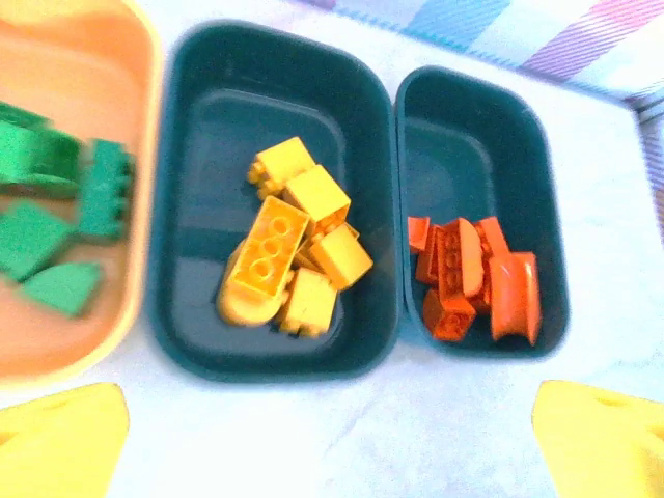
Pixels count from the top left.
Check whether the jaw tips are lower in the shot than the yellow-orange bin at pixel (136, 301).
yes

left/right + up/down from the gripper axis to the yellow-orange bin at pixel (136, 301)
left by 10.2 centimetres and down by 4.7 centimetres

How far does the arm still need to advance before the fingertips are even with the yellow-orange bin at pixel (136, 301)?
11.5 centimetres

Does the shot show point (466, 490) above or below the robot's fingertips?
below

